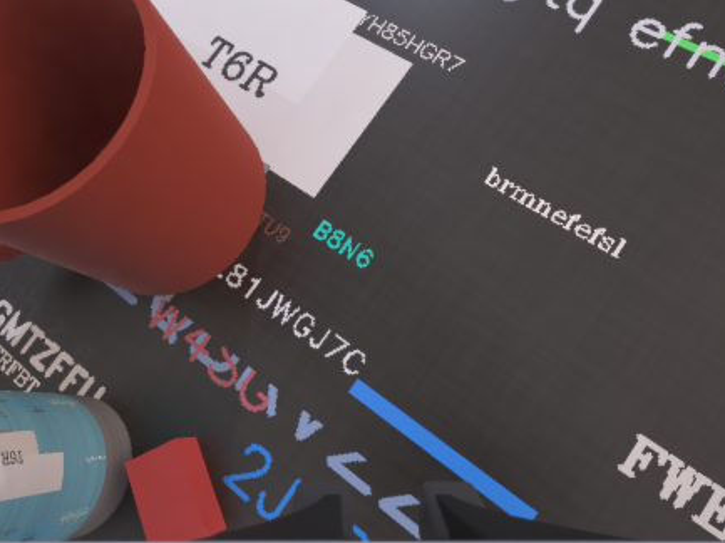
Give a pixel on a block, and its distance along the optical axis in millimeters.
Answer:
(174,493), 173 millimeters

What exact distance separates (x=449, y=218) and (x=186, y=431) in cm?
11.3

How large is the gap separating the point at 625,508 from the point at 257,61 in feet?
0.642

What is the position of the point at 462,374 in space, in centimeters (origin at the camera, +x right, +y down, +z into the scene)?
(3.1, 3.2, 18.2)

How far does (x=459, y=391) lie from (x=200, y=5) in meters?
0.183

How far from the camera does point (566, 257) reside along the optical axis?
0.609ft

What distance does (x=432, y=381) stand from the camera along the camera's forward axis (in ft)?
0.600

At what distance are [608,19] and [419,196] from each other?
92 millimetres

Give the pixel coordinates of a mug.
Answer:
(44,113)

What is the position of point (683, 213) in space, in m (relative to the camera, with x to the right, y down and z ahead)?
(0.100, -0.018, 0.183)

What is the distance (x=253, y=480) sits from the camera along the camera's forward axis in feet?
0.604

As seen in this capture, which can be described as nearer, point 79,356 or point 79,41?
point 79,41

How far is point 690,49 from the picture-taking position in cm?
19.6

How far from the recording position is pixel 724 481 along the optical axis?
0.165 meters

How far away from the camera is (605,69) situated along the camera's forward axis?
0.199 metres

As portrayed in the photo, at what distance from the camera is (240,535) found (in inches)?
2.86

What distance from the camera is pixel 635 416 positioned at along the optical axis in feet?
0.564
